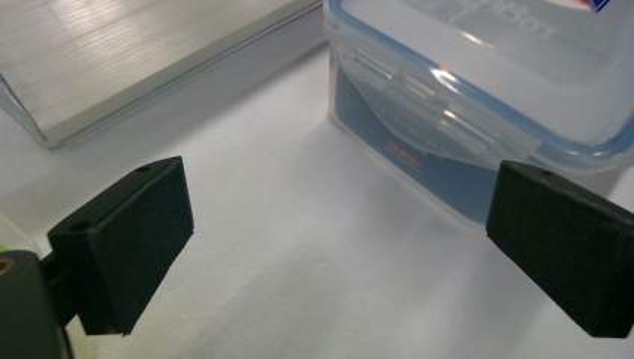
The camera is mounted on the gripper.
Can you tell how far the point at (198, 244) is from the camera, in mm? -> 149 mm
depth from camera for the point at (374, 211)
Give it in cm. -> 15.9 cm
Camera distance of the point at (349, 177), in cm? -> 17.0 cm
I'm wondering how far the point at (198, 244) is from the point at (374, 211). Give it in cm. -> 8.5 cm
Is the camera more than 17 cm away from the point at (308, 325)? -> no
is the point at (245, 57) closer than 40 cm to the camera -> yes
